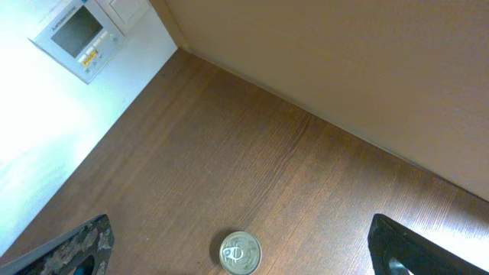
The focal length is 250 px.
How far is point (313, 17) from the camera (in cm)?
34.0
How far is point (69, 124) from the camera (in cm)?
52.3
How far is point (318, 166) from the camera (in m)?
0.509
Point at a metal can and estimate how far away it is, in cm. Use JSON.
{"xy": [240, 251], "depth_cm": 44.4}
